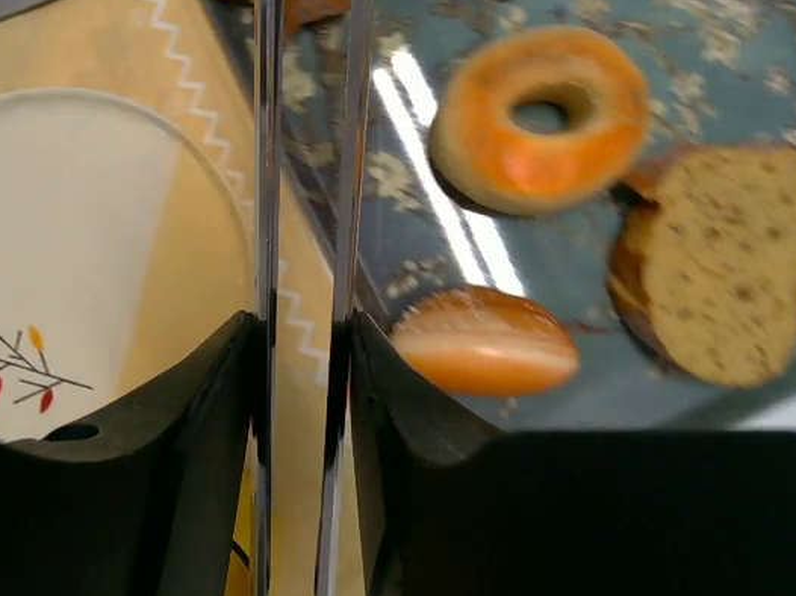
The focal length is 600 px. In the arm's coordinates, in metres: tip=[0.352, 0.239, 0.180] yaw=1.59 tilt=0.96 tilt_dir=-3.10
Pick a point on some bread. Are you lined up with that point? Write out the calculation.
Bread: pixel (712, 254)
Where the gripper would land, going straight down: (322, 313)
Gap right in the image ≈ 0.181 m
Gap up in the image ≈ 0.030 m
Image right, in the arm's axes = (cos(yaw), sin(yaw)) = (cos(1.59), sin(1.59)) = (-0.019, 1.000)
Image up, in the arm's axes = (-sin(yaw), cos(yaw)) = (-1.000, -0.019)
Move = gap right × image right + gap up × image up = 0.181 × (-0.019, 1.000) + 0.030 × (-1.000, -0.019) = (-0.033, 0.180) m
New position = tip + move = (0.352, 0.239) + (-0.033, 0.180) = (0.319, 0.419) m
Distance to move = √((-0.033)² + 0.180²) = 0.183 m
Lined up (within 0.02 m)? 0.183 ≥ 0.02, so no
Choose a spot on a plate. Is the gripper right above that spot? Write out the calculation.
Plate: pixel (56, 250)
Where the gripper would land, going straight down: (322, 313)
Gap right in the image ≈ -0.137 m
Gap up in the image ≈ 0.031 m
Image right, in the arm's axes = (cos(yaw), sin(yaw)) = (cos(1.59), sin(1.59)) = (-0.019, 1.000)
Image up, in the arm's axes = (-sin(yaw), cos(yaw)) = (-1.000, -0.019)
Move = gap right × image right + gap up × image up = -0.137 × (-0.019, 1.000) + 0.031 × (-1.000, -0.019) = (-0.028, -0.138) m
New position = tip + move = (0.352, 0.239) + (-0.028, -0.138) = (0.324, 0.101) m
Distance to move = √((-0.028)² + (-0.138)²) = 0.141 m
Lined up (within 0.02 m)? 0.141 ≥ 0.02, so no
